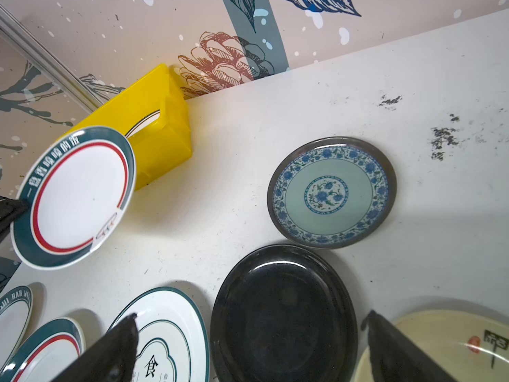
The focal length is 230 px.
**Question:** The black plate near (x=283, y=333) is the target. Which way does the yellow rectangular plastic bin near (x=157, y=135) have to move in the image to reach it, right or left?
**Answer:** Right

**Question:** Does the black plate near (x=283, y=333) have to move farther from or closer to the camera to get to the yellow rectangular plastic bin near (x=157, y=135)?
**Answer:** Farther

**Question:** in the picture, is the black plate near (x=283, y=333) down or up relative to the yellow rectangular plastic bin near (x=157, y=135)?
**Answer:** Down

